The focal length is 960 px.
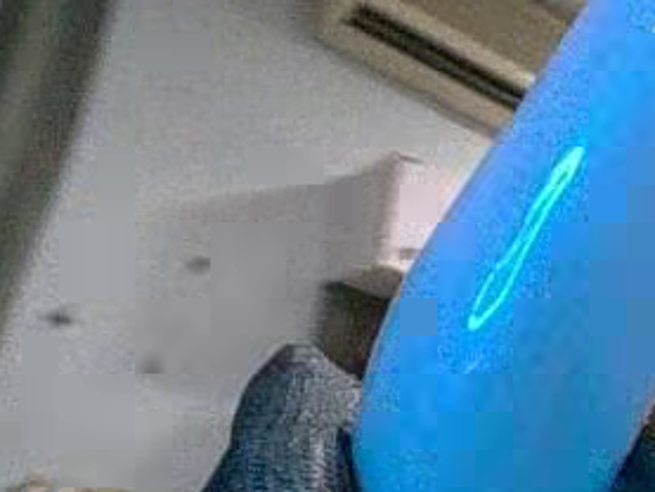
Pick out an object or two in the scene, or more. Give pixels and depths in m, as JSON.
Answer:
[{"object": "blue dustpan handle", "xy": [601, 339], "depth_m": 0.069}]

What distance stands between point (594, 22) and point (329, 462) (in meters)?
0.04

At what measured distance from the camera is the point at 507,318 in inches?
2.78

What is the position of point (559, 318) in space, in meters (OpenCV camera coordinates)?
(0.017, 0.005, 0.070)

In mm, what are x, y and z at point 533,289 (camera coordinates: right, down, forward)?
(15, 3, 70)

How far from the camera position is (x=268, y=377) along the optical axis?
83mm

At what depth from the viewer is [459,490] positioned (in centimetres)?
6.9

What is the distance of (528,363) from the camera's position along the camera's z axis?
0.07 meters

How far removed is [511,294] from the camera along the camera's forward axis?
71 millimetres

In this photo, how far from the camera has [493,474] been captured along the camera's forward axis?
0.07 metres

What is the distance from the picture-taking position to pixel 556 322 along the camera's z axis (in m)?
0.07

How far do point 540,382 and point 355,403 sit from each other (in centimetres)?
1.9

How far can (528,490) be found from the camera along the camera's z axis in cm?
6.9
